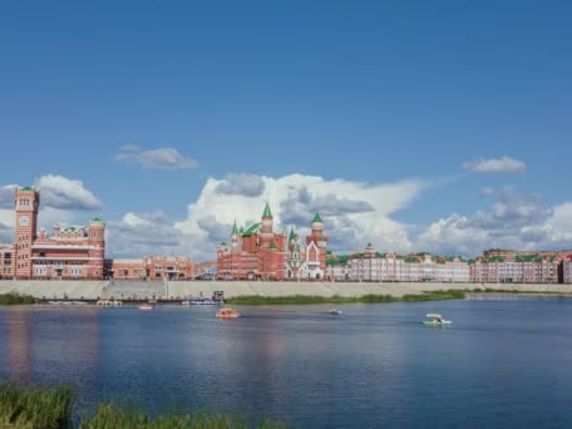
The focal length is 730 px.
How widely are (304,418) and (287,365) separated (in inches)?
657

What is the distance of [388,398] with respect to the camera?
41.5 m

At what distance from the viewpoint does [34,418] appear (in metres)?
30.7

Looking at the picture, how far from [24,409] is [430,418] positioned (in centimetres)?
1947

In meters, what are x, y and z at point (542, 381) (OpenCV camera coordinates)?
(16.85, 11.01, 48.33)

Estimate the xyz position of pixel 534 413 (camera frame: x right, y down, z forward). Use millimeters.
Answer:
(13122, 10487, 38776)

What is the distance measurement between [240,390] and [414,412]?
10428mm

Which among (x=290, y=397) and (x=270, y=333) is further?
(x=270, y=333)

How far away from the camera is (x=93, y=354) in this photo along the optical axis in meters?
57.1

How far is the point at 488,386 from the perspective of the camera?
4593 centimetres

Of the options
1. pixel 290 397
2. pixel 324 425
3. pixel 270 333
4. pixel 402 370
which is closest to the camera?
pixel 324 425

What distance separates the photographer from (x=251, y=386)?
144ft

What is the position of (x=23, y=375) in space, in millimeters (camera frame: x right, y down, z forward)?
(-16477, 10115, 45682)

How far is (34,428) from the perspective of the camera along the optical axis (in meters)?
30.6

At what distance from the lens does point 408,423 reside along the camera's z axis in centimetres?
3583

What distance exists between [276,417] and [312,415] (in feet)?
6.48

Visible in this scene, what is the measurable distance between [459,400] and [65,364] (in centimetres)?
2736

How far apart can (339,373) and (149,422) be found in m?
22.3

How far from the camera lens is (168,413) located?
3418 cm

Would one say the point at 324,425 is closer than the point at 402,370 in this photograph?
Yes

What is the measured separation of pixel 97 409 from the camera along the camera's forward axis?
3229 cm

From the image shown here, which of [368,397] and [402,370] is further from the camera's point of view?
[402,370]

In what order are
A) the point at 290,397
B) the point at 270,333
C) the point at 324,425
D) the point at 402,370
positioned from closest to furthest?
the point at 324,425 → the point at 290,397 → the point at 402,370 → the point at 270,333
